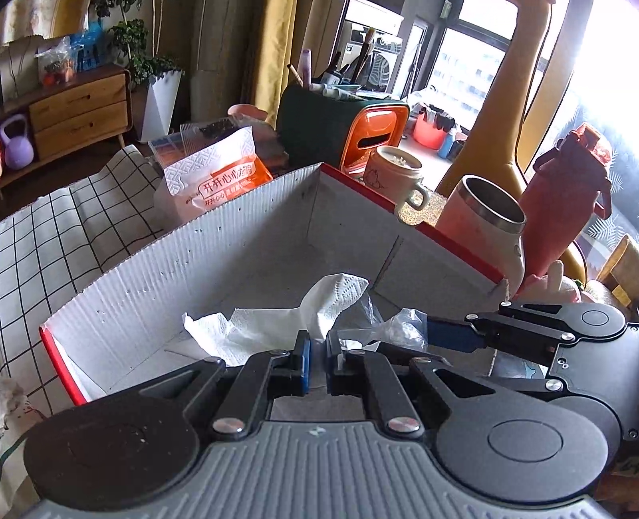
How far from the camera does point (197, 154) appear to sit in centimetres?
25.2

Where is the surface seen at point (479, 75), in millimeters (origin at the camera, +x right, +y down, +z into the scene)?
(1369, -1602, 1866)

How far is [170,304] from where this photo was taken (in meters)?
0.203

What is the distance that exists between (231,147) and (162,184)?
8.1 centimetres

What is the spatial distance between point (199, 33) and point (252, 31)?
0.277 m

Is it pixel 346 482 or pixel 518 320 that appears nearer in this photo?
pixel 346 482

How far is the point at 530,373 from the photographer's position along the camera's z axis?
0.246m

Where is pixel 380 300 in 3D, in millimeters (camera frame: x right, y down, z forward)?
(66, 36, 303)

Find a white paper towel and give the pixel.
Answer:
(279, 319)

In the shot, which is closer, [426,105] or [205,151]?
[205,151]

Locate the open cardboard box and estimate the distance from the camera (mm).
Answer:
[224,255], 231 mm

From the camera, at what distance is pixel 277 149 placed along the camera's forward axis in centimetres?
42.0

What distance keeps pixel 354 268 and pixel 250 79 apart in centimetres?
134.3

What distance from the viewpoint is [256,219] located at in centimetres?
24.2

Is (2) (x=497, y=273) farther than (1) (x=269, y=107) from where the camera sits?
No

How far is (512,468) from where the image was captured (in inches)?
1.46

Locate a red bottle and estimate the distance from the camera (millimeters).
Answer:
(563, 199), 256 millimeters

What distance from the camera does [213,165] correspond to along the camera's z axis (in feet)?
0.886

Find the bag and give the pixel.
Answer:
(399, 325)

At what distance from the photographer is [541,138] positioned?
0.772 meters

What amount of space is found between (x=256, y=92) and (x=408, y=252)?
1.332m
